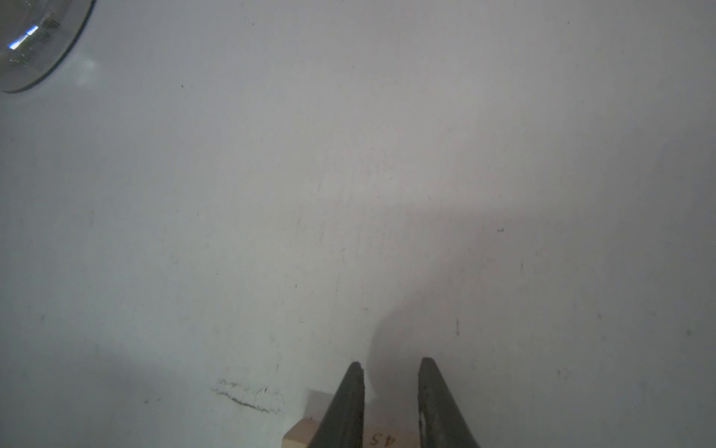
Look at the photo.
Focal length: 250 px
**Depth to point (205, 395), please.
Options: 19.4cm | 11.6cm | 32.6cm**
11.6cm

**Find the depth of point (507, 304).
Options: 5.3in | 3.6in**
3.6in

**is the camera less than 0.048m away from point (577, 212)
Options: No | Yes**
No

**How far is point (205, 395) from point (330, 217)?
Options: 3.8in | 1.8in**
3.8in

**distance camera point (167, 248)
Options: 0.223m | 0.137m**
0.137m

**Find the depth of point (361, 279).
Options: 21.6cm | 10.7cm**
10.7cm

